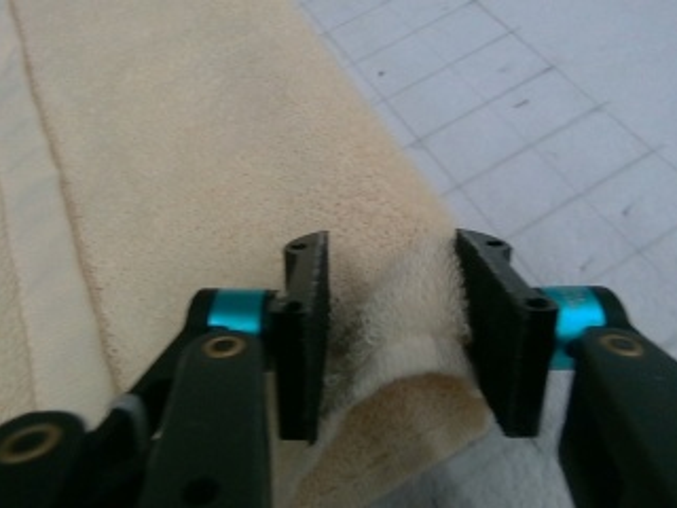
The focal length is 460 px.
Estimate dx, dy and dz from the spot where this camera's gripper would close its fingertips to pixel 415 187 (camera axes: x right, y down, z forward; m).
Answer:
(0.009, -0.023, 0.003)

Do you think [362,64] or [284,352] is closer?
[284,352]

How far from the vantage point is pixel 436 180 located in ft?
0.407

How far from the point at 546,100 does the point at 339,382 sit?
10.1 centimetres

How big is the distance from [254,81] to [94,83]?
2.52 inches

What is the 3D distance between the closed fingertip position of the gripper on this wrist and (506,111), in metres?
0.065

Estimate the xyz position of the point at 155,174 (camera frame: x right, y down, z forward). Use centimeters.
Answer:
(-5.3, -2.3, 13.5)

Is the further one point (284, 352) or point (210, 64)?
point (210, 64)

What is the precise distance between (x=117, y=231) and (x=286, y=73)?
74 mm

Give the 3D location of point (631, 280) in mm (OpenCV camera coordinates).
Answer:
(69, 6, 106)

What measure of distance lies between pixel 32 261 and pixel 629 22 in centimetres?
18.9

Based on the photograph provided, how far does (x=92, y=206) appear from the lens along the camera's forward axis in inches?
5.24

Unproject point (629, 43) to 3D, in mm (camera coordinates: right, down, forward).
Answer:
(88, -63, 136)

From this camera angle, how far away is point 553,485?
0.300 ft

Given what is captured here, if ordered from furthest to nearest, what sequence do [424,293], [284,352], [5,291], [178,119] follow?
[178,119] > [5,291] > [424,293] > [284,352]

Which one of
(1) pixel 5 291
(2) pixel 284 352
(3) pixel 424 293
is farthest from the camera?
(1) pixel 5 291

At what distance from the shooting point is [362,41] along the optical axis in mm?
154

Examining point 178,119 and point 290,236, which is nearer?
point 290,236

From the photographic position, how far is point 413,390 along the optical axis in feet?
0.291

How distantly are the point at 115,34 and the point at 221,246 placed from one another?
0.389 ft

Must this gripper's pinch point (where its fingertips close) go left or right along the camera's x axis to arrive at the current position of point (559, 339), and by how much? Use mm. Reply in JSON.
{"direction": "right", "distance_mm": 25}

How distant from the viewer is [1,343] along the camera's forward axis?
0.371ft

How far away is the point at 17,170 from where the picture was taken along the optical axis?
0.495 feet

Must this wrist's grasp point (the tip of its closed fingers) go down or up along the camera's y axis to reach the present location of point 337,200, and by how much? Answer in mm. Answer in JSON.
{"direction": "up", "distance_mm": 20}

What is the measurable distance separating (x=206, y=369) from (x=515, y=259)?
0.081m

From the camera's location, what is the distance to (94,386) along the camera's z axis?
101mm

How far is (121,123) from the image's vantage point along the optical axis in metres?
0.151
